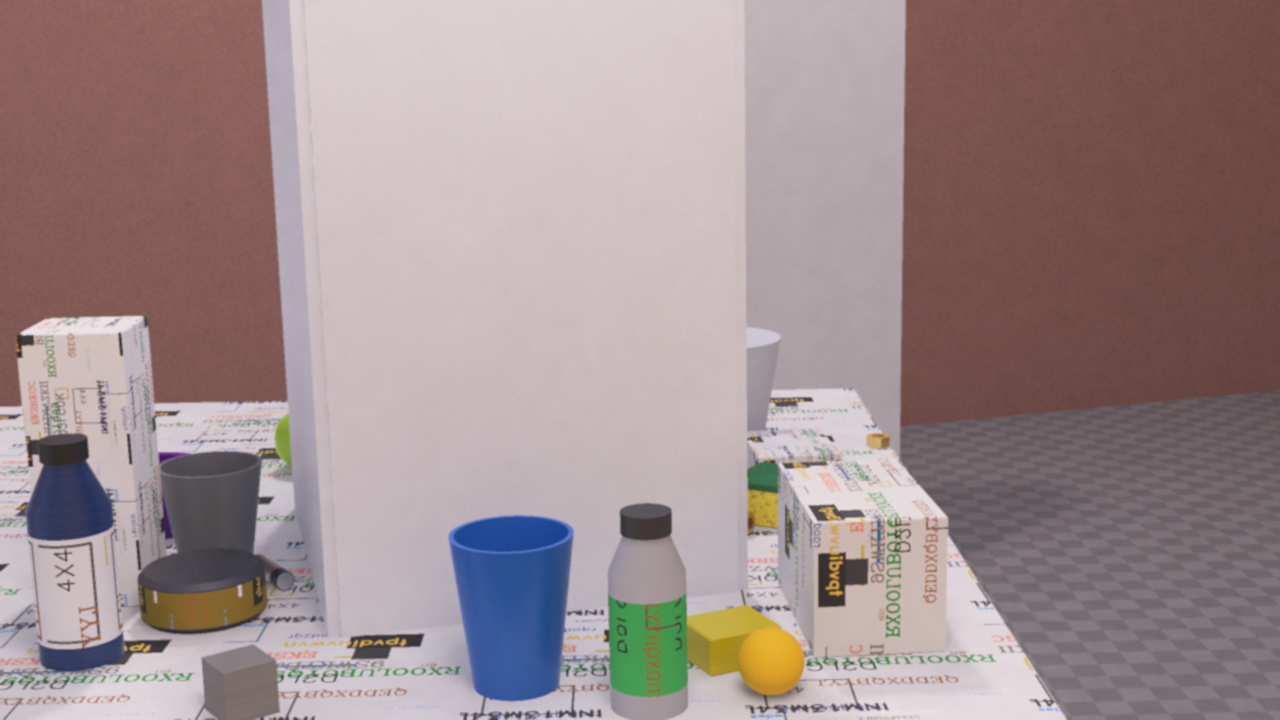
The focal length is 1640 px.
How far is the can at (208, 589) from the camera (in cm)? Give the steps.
True size ≈ 8.3 cm
Edges: (139, 596), (266, 585)
Size in pixels = √((266 - 139)² + (596 - 585)²) = 127 px
Distance from the camera = focal length · true size / size in pixels = 1640 · 8.3 / 127 = 107.2 cm
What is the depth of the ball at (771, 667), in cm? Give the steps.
True size ≈ 3.9 cm
Edges: (771, 627), (771, 694)
Size in pixels = 694 - 627 = 67 px
Distance from the camera = focal length · true size / size in pixels = 1640 · 3.9 / 67 = 95.5 cm
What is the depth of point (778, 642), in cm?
96.5
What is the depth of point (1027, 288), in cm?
464.9
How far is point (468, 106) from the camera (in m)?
1.042
